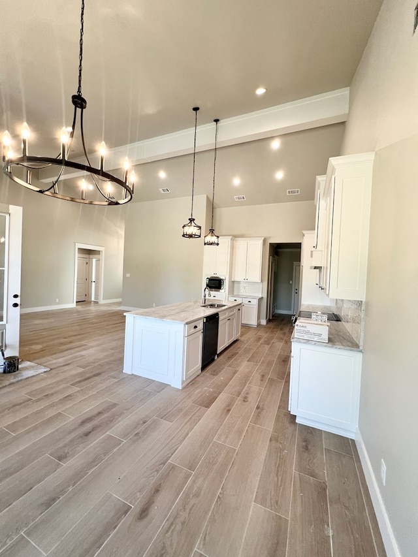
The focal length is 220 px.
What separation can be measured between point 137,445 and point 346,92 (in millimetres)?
4935

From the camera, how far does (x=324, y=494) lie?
1510mm

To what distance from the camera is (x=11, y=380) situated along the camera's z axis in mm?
2809

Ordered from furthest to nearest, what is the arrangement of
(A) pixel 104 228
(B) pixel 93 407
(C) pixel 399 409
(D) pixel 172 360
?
(A) pixel 104 228, (D) pixel 172 360, (B) pixel 93 407, (C) pixel 399 409

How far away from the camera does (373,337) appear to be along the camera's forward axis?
1696 mm

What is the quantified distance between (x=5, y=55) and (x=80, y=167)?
2799 millimetres

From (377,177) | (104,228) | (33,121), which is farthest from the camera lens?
(104,228)

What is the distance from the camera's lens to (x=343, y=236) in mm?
2029

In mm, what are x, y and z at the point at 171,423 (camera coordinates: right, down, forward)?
(-362, 1398, 2164)

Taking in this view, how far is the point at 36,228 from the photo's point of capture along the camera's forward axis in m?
6.81

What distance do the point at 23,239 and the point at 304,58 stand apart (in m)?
7.85

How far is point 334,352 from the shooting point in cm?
207

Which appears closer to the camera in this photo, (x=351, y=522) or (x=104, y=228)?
(x=351, y=522)

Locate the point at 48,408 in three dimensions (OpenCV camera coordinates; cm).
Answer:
(-165, 133, 229)

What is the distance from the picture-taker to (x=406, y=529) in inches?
41.2

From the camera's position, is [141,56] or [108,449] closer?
[108,449]

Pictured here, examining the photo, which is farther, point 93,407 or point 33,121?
point 33,121

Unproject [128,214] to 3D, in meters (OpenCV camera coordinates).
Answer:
(-2.85, -2.28, 7.98)

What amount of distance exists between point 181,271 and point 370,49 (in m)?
5.84

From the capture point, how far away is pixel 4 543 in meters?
1.15

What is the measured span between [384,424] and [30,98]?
19.0ft

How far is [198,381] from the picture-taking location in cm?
302

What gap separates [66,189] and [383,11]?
8555 mm
